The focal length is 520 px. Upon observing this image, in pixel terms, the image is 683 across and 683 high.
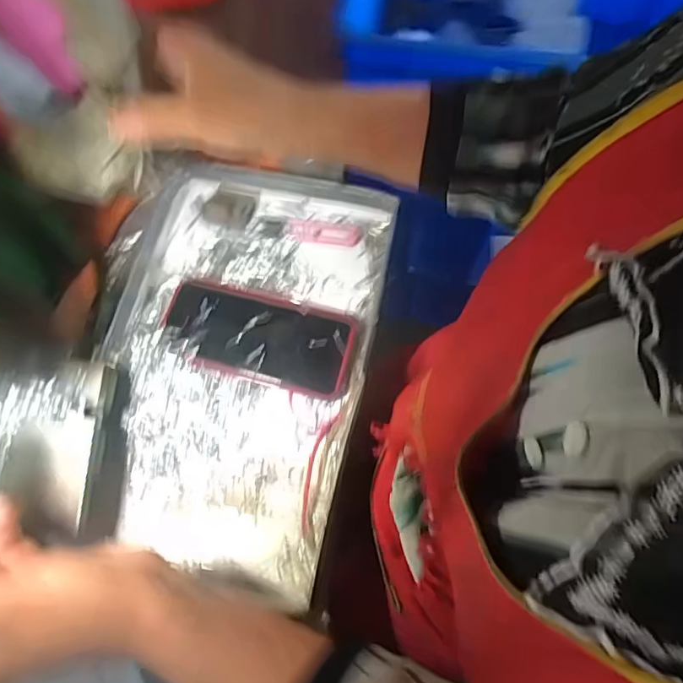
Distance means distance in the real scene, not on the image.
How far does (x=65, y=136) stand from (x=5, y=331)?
0.141m

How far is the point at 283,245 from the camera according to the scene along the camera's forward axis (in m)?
0.487

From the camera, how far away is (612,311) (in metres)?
0.178

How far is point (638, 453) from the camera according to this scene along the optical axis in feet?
0.508

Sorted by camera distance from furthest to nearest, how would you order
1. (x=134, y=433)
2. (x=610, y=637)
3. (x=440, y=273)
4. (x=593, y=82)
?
1. (x=440, y=273)
2. (x=134, y=433)
3. (x=593, y=82)
4. (x=610, y=637)

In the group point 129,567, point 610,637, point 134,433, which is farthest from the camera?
point 134,433

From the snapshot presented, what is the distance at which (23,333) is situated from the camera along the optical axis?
14.65 inches

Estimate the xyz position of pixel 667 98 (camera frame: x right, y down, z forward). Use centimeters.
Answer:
(12.3, -9.1, 20.0)

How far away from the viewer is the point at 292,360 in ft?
1.409

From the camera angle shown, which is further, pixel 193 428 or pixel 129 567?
pixel 193 428

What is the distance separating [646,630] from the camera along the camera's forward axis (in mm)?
137

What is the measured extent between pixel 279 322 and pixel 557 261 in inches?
10.24

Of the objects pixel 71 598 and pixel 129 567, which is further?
pixel 129 567

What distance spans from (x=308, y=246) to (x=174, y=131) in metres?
0.187

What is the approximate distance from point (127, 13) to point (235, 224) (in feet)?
0.716

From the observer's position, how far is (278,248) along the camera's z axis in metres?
0.487

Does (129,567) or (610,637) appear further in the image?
(129,567)

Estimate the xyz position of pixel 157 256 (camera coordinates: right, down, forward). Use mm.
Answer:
(-179, -82, 507)

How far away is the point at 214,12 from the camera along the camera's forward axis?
0.618 m

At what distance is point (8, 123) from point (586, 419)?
0.405m

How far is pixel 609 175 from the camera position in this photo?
0.697 feet

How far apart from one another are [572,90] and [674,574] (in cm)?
28.0

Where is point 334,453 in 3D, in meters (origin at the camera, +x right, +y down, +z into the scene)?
(-0.006, 0.091, 0.415)
